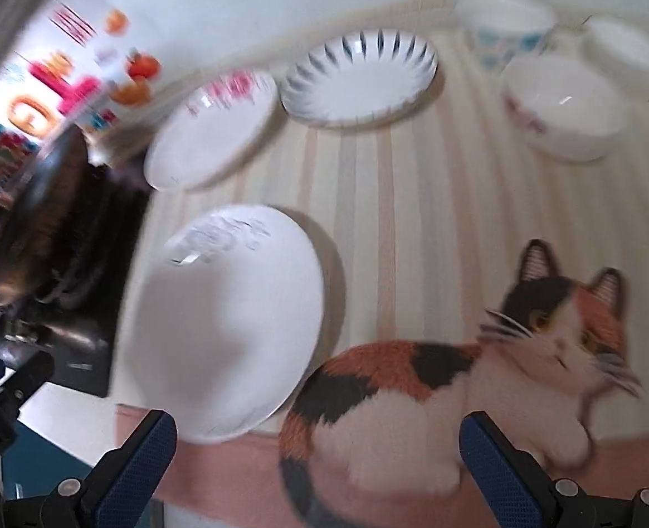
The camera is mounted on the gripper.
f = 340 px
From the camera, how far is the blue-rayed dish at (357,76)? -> 353 mm
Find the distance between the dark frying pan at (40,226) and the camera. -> 280 mm
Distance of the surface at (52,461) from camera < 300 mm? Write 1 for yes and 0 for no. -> 0
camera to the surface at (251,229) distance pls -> 309 mm
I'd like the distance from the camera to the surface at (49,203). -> 285 mm
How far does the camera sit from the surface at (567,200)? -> 218 mm
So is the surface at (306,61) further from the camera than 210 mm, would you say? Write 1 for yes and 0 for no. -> 1
